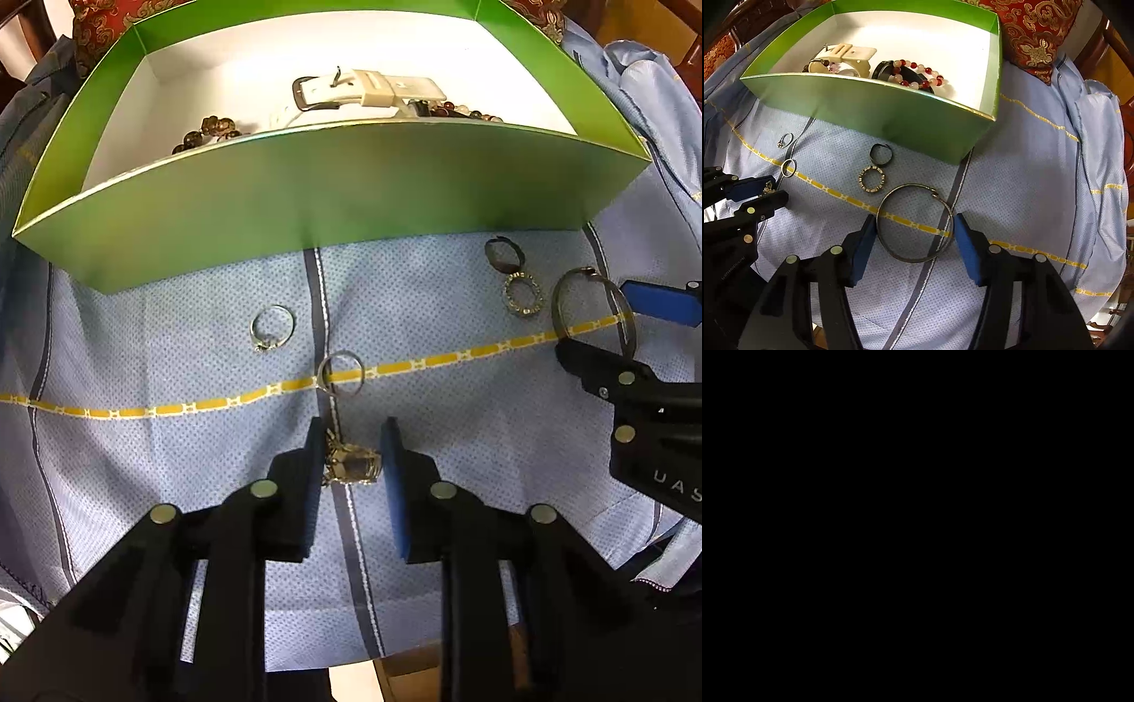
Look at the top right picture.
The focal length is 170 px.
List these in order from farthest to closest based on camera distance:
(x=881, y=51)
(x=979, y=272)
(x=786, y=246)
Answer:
(x=881, y=51) > (x=786, y=246) > (x=979, y=272)

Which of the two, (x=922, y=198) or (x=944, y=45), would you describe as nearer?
(x=922, y=198)

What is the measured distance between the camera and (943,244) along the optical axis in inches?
4.80

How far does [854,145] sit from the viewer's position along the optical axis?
14.2 cm

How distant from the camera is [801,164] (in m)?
0.135

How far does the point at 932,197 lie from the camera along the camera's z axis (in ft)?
0.432

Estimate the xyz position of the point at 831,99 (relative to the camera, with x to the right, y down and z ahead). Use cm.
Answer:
(-6.2, -5.5, 10.0)

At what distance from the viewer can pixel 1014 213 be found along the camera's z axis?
12.7cm

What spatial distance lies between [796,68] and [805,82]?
169mm

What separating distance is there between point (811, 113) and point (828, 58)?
6.1cm

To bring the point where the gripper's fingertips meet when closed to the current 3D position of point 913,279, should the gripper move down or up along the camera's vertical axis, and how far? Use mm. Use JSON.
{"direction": "down", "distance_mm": 46}

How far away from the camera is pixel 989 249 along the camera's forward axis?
75mm

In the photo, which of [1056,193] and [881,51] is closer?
[1056,193]

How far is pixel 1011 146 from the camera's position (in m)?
0.145

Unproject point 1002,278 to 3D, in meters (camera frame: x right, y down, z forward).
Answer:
(0.037, 0.045, 0.054)

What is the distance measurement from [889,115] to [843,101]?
0.036 meters

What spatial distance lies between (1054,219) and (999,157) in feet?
0.309

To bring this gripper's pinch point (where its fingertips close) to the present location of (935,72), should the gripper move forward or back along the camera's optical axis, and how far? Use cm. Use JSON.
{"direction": "forward", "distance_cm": 3.1}

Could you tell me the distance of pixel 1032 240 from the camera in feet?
0.391

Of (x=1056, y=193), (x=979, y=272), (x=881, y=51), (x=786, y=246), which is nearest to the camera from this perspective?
(x=979, y=272)

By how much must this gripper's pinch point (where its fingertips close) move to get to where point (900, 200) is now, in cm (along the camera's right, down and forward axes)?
(-1.4, -1.6, 0.1)

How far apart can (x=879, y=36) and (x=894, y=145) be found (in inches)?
7.97

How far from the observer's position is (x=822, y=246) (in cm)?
11.5

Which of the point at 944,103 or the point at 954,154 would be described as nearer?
the point at 944,103

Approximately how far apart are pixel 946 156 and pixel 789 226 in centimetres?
15.7

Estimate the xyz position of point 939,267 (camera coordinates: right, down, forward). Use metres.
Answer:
(0.018, 0.073, 0.116)

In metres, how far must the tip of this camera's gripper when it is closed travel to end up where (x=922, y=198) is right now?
0.018
